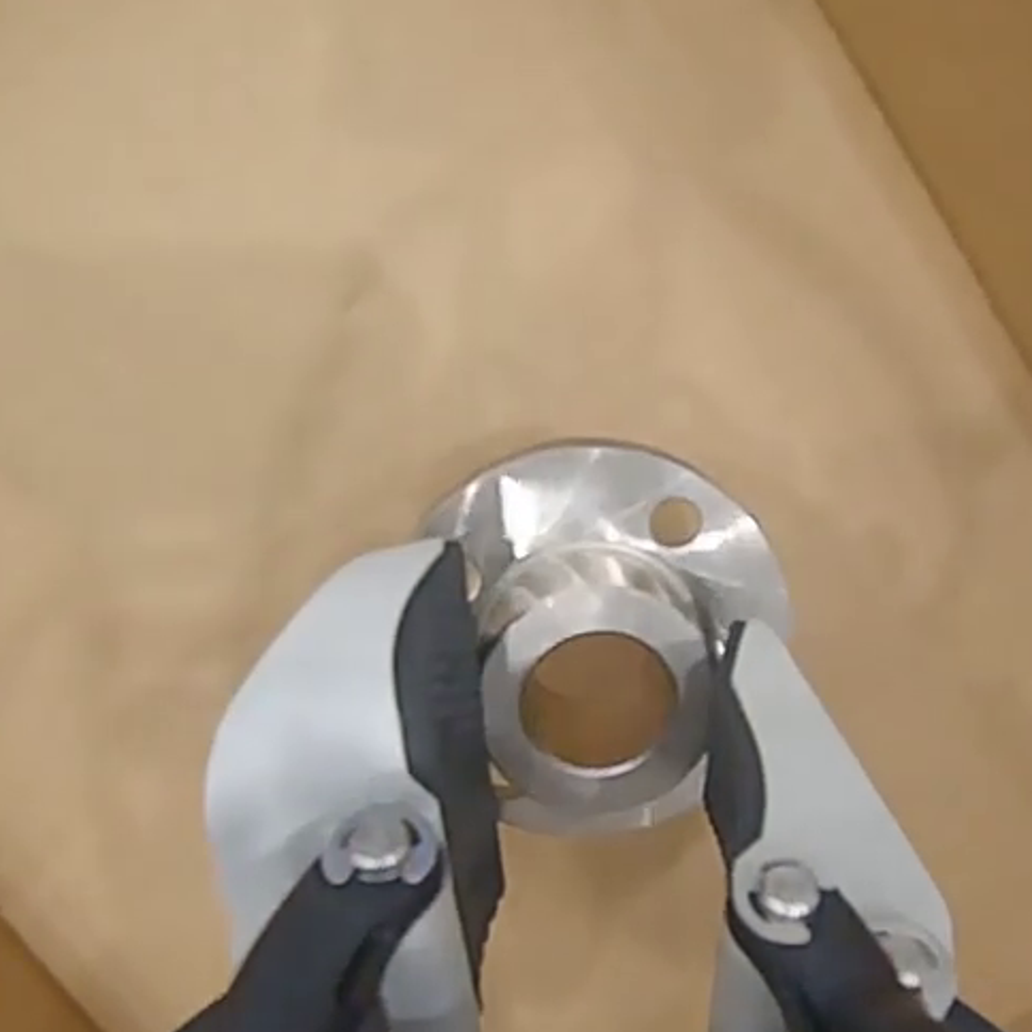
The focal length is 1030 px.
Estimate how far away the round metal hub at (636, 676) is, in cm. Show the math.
Physical span ≈ 5.5 cm
Endpoints: (570, 441), (675, 813)
Span in the image = √((675 − 570)² + (813 − 441)²) = 387 px
Distance = focal length × physical span / span in the image = 1030 × 5.5 / 387 = 14.6 cm
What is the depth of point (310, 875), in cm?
9.4
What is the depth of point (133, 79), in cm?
15.3
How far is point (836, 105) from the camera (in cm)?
15.6
